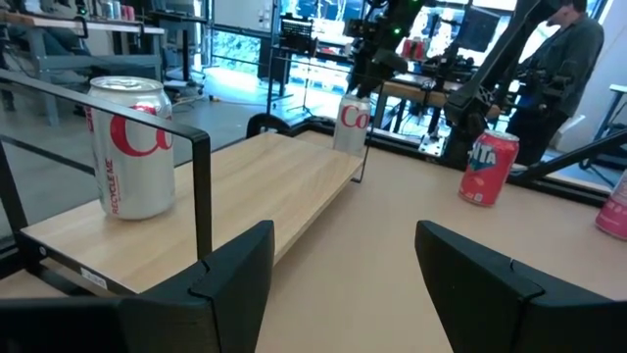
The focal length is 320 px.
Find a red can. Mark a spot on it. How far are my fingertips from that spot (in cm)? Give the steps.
Where the fingertips would meet: pixel (346, 235), depth: about 11.0 cm
Red can: pixel (495, 150), depth: about 51.2 cm
Ahead = object depth - fingertip depth = 51.2 - 11.0 = 40.2 cm
Right of the fingertips: about 28.0 cm
Down from the fingertips: about -6.6 cm
Straight-line distance = sqrt(ahead^2 + right^2 + down^2) = sqrt(40.2^2 + 28.0^2 + (-6.6)^2) = 49.4 cm
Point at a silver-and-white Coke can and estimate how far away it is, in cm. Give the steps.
Position in the image: (354, 112)
Edges: (336, 121), (366, 127)
Span in the image = sqrt((366 - 336)^2 + (127 - 121)^2) = 31 px
Real span: about 6.1 cm
Depth = focal length * real span / span in the image = 320 * 6.1 / 31 = 63.0 cm
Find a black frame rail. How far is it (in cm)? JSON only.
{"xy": [33, 251], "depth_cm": 27.5}
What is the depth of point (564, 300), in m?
0.056
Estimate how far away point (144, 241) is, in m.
0.280
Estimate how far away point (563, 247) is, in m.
0.467
